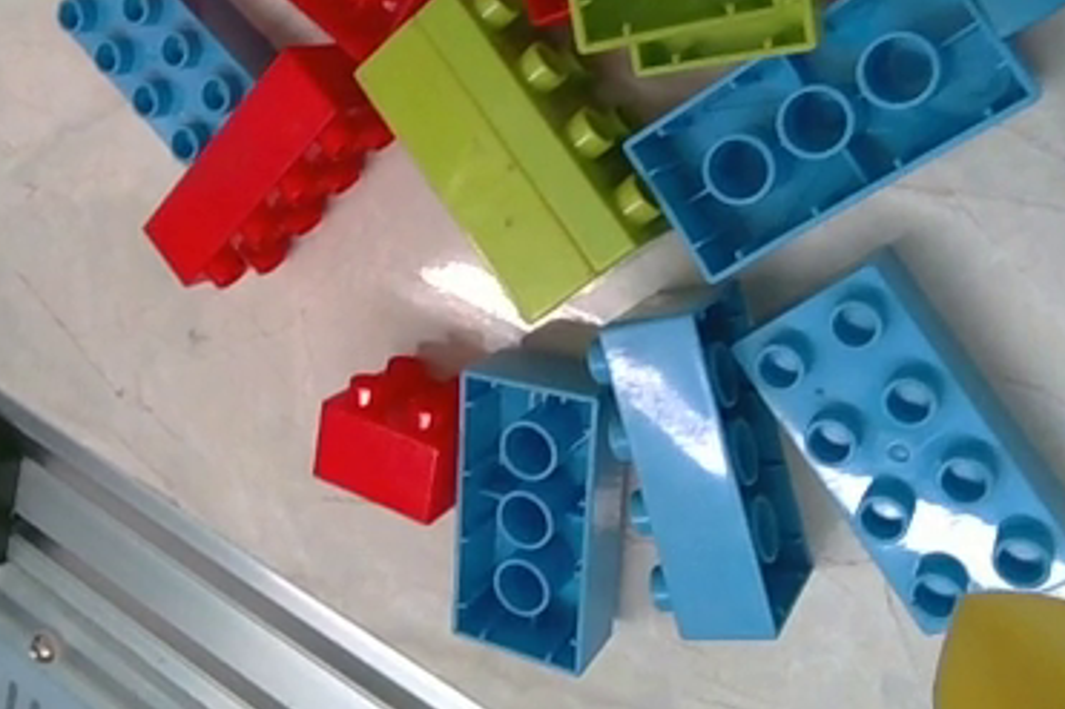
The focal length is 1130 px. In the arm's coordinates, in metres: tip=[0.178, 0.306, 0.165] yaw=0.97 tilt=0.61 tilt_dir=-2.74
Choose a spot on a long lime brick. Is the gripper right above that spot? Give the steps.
Long lime brick: pixel (518, 142)
Where the gripper would land: (788, 323)
Error right in the picture ≈ -0.048 m
Error up in the picture ≈ 0.033 m
Picture right, in the arm's axes = (cos(yaw), sin(yaw)) = (cos(0.97), sin(0.97)) = (0.565, 0.825)
Picture up, in the arm's axes = (-sin(yaw), cos(yaw)) = (-0.825, 0.565)
Move = error right * picture right + error up * picture up = -0.048 * (0.565, 0.825) + 0.033 * (-0.825, 0.565) = (-0.054, -0.021) m
Target = tip + move = (0.178, 0.306) + (-0.054, -0.021) = (0.124, 0.285) m
Distance to move = sqrt((-0.054)^2 + (-0.021)^2) = 0.058 m
Lined up (within 0.02 m)? 0.058 >= 0.02, so no
